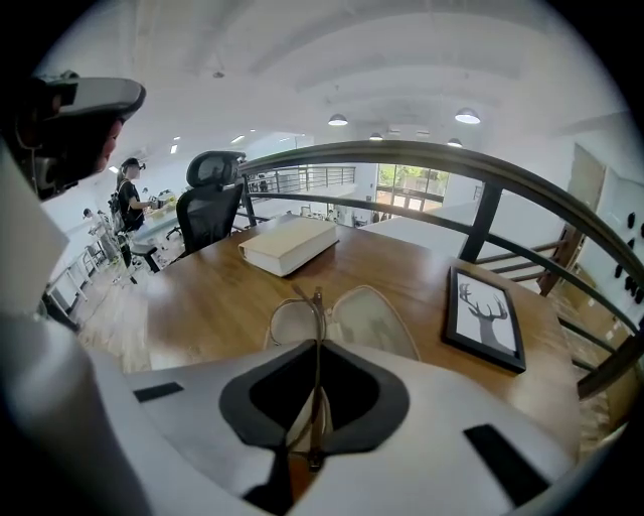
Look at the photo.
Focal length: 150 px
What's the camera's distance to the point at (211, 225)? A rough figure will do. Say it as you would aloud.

seventy-three centimetres

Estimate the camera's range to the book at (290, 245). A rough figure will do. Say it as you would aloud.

thirty centimetres

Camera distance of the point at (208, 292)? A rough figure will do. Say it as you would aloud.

twenty-six centimetres

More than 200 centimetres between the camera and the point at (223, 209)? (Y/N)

N

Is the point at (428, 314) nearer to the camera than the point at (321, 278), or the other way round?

the point at (428, 314)

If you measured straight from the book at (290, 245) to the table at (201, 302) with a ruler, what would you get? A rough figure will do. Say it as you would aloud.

twenty-one centimetres

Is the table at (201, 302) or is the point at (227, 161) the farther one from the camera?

the point at (227, 161)

